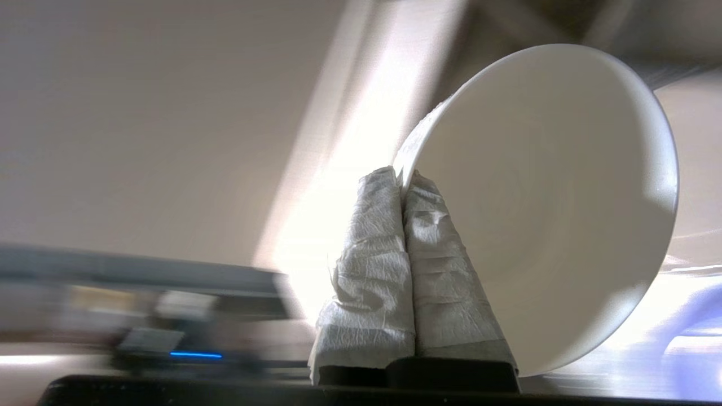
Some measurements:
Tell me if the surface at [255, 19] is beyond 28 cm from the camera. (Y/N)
Y

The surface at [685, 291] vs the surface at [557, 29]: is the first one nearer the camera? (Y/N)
Y

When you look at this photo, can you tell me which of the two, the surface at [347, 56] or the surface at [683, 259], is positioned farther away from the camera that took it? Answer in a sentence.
In terms of distance to the camera, between the surface at [347, 56] and the surface at [683, 259] the larger belongs to the surface at [347, 56].

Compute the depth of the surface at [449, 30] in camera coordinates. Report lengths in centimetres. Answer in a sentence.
Judging by eye, the surface at [449, 30] is 40.7 cm from the camera.

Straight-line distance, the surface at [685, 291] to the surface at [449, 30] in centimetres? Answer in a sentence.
The distance separating the surface at [685, 291] and the surface at [449, 30] is roughly 35.6 cm.

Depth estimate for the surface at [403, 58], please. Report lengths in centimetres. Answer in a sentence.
The z-distance from the camera to the surface at [403, 58] is 43.8 cm.

